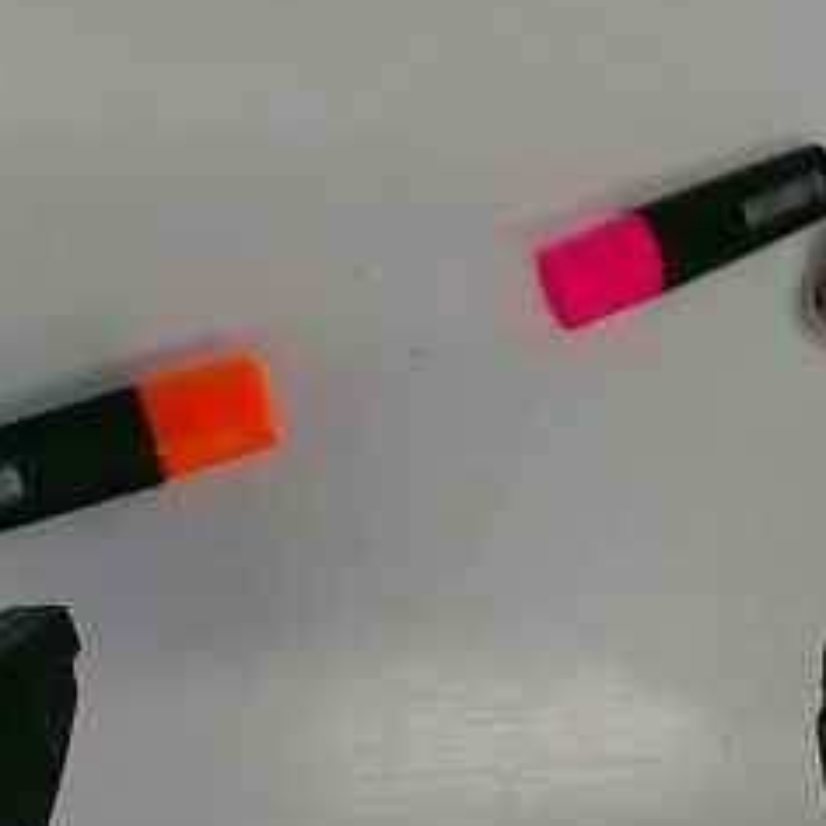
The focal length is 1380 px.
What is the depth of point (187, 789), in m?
0.39
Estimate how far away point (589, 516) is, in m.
0.43
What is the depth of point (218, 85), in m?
0.36
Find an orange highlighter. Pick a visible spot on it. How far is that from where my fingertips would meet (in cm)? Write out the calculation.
Where the fingertips would meet: pixel (437, 649), depth ~ 14.9 cm
Orange highlighter: pixel (187, 421), depth ~ 35.7 cm
Ahead = object depth - fingertip depth = 35.7 - 14.9 = 20.8 cm
Right of the fingertips ~ -7.3 cm
Down from the fingertips ~ -3.6 cm
Straight-line distance = sqrt(ahead**2 + right**2 + down**2) = sqrt(20.8**2 + (-7.3)**2 + (-3.6)**2) = 22.3 cm
